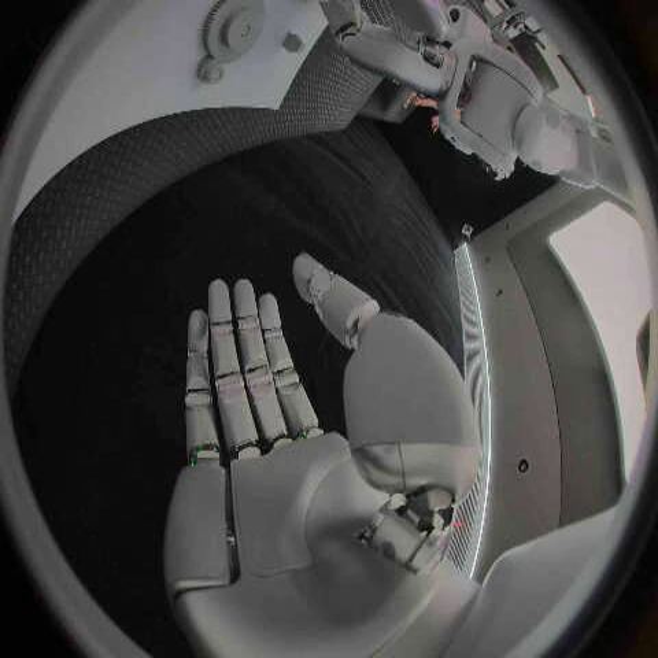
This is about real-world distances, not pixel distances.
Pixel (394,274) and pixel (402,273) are 116 mm apart.
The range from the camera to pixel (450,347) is 1324 mm.
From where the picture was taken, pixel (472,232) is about 2234 mm away.
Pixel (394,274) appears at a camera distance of 989 mm.
